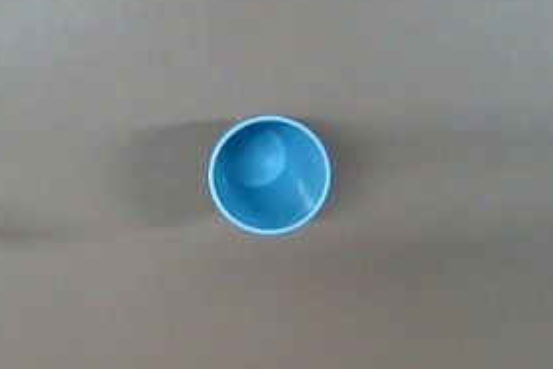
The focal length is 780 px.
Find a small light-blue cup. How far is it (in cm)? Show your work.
Location: (271, 167)
Endpoints: (209, 175), (329, 175)
Span in the image = 329 − 209 = 120 px
Physical span ≈ 9.0 cm
Distance = focal length × physical span ÷ span in the image = 780 × 9.0 ÷ 120 = 58.5 cm
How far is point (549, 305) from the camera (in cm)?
63.5
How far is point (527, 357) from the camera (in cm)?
64.2
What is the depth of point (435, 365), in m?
0.642
